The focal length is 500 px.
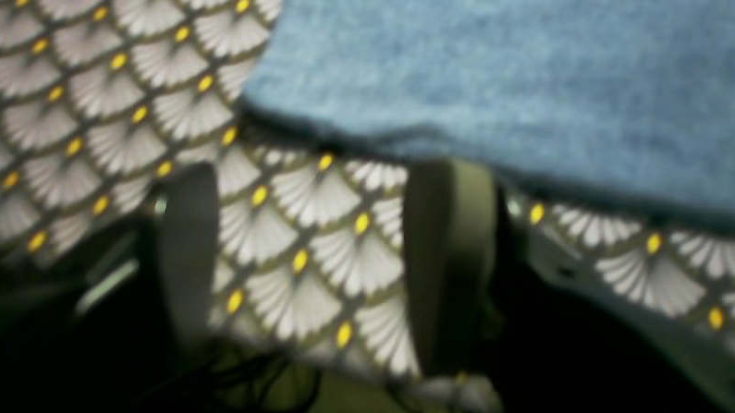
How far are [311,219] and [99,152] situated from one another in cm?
8.9

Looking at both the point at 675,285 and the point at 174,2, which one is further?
the point at 174,2

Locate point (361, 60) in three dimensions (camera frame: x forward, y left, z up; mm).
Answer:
(205, 3, 58)

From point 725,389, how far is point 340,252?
131 millimetres

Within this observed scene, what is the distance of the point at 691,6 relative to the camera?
215 mm

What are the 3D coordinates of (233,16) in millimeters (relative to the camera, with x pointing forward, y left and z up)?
(213, 58, 81)

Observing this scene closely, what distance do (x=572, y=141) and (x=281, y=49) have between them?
0.387 ft

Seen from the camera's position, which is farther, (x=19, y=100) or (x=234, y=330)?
(x=19, y=100)

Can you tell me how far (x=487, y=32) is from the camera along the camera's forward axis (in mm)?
212

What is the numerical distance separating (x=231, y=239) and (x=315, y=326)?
0.044 metres

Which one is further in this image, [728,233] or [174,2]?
[174,2]

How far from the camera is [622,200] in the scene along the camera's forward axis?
18.7 centimetres

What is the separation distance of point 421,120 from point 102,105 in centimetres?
12.8

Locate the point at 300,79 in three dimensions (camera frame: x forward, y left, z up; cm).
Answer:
(19.8, 2.7, 5.0)

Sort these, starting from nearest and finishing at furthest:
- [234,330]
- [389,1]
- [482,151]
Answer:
[234,330] < [482,151] < [389,1]

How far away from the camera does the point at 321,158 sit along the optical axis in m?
0.192

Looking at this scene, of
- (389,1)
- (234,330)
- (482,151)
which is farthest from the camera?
(389,1)

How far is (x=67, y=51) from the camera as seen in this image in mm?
204

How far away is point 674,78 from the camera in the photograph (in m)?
0.203

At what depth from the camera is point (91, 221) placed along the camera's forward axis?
17.8cm

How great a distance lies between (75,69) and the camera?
0.201 meters

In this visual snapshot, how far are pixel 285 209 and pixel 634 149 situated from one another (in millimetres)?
129

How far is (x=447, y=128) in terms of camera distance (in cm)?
19.4
